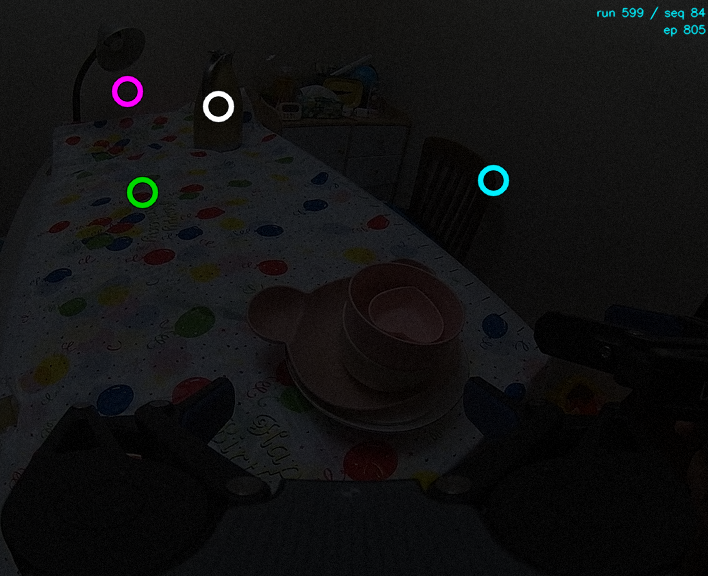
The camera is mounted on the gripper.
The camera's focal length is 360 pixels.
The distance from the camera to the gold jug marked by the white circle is 788 mm.
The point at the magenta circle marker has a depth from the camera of 909 mm.
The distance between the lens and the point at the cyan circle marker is 1020 mm.
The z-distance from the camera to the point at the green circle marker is 639 mm.
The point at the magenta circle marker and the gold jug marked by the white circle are 498 mm apart.
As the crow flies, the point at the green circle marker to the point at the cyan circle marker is 970 mm.
